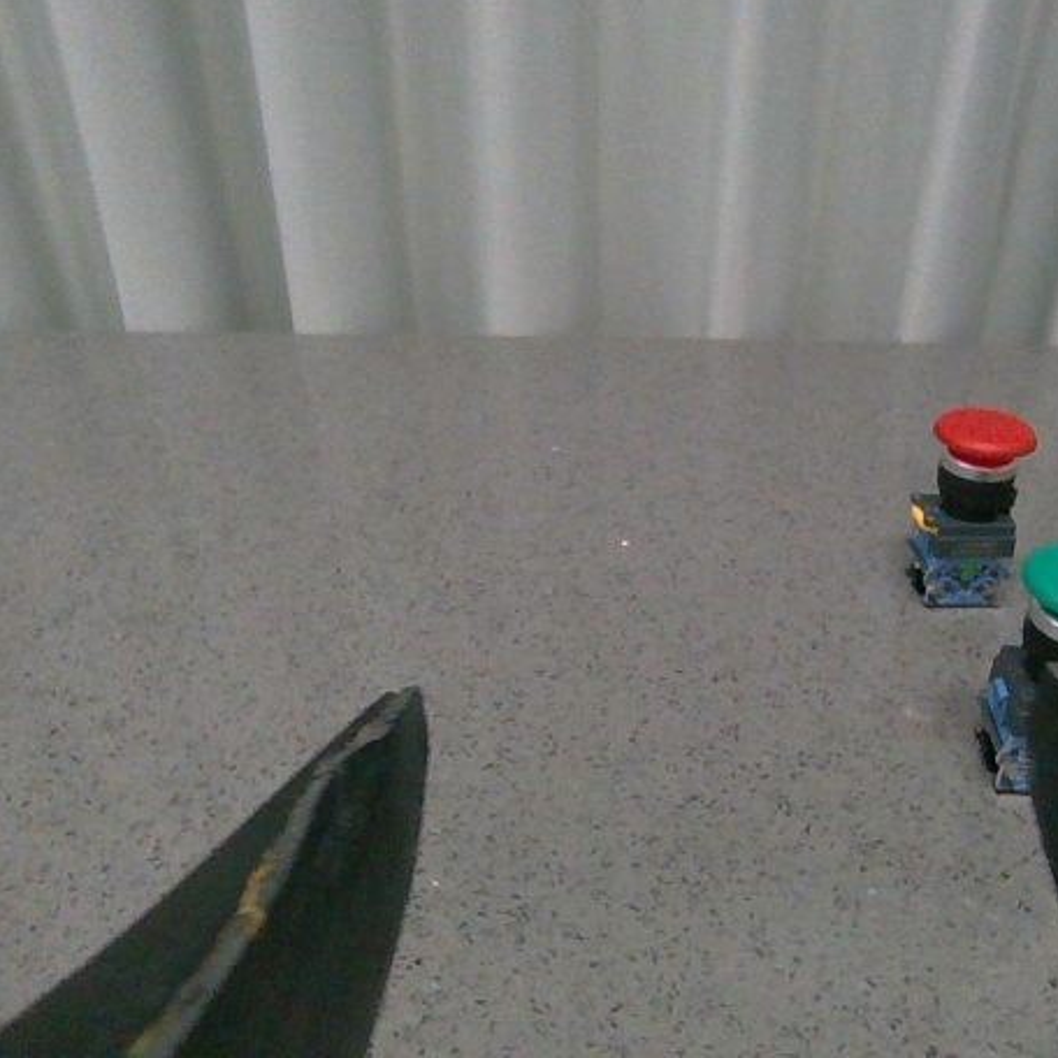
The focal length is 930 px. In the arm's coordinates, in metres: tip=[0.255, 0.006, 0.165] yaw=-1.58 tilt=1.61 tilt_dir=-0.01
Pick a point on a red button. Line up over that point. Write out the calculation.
Red button: pixel (968, 506)
Where the gripper would land: below the picture
Offset right in the picture ~ 0.125 m
Offset up in the picture ~ 0.238 m
Picture right, in the arm's axes = (cos(yaw), sin(yaw)) = (cos(-1.58), sin(-1.58)) = (-0.009, -1.000)
Picture up, in the arm's axes = (-sin(yaw), cos(yaw)) = (1.000, -0.009)
Move = offset right * picture right + offset up * picture up = 0.125 * (-0.009, -1.000) + 0.238 * (1.000, -0.009) = (0.237, -0.127) m
Target = tip + move = (0.255, 0.006) + (0.237, -0.127) = (0.492, -0.121) m
Distance to move = sqrt(0.237**2 + (-0.127)**2) = 0.269 m
Lined up already (within 0.02 m)? 0.269 >= 0.02, so no
